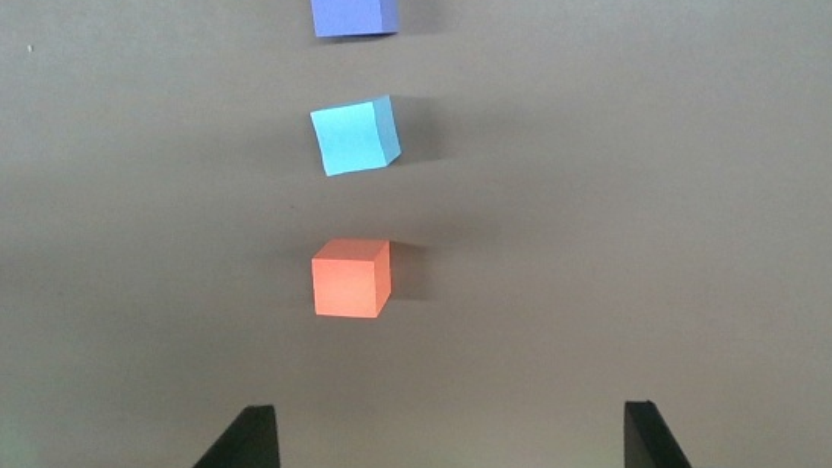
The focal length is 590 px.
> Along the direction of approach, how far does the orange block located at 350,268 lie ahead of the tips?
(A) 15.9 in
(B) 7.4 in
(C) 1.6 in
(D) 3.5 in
(A)
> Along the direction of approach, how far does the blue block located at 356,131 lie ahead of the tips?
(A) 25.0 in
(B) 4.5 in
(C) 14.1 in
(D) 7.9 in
(C)
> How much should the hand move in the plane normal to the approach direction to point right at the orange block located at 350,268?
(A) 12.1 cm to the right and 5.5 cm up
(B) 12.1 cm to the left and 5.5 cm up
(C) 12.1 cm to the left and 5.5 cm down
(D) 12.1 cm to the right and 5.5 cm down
(C)
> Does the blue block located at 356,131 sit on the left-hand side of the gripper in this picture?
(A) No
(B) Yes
(B)
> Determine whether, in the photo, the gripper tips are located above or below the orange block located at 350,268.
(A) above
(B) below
(B)
